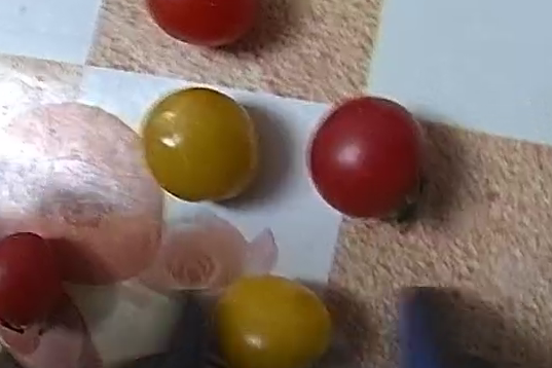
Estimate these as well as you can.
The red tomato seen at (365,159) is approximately 0.8 inches in width.
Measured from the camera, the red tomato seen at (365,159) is 4.4 inches away.
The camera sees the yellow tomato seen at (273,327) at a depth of 4.4 inches.
